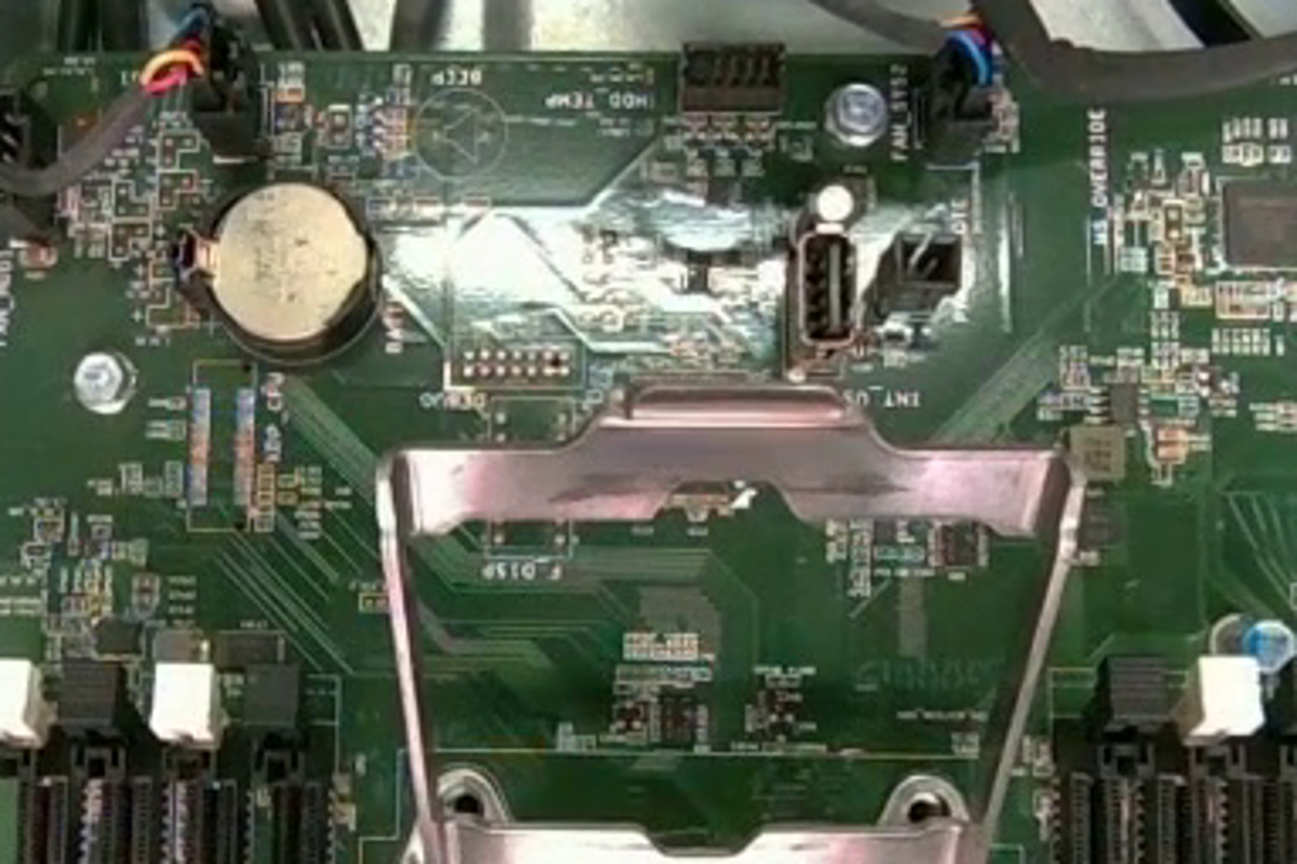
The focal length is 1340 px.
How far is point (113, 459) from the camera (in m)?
0.168
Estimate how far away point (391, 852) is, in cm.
16.2
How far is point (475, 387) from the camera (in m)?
0.168
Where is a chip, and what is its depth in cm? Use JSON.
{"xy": [1264, 208], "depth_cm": 16.8}
